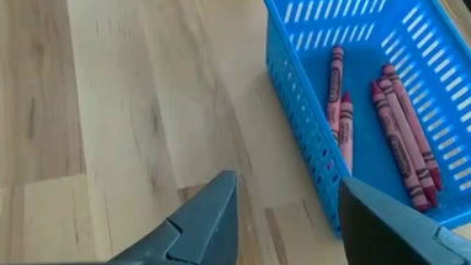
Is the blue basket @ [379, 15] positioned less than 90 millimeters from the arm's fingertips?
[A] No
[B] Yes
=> [A] No
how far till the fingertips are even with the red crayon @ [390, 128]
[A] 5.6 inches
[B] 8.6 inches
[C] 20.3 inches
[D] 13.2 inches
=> [A] 5.6 inches
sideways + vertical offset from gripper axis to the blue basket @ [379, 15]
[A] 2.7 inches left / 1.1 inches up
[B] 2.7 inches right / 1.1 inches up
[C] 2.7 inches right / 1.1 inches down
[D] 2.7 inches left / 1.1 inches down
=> [B] 2.7 inches right / 1.1 inches up
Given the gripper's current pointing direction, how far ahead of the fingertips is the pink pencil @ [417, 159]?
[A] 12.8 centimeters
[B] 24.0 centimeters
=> [A] 12.8 centimeters
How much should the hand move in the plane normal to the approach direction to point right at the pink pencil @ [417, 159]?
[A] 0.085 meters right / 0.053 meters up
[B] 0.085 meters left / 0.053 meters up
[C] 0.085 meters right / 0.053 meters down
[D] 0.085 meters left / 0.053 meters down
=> [C] 0.085 meters right / 0.053 meters down
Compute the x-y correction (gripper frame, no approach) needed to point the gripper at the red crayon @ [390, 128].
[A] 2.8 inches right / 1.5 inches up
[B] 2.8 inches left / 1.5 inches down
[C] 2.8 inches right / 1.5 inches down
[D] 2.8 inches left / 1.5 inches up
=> [C] 2.8 inches right / 1.5 inches down
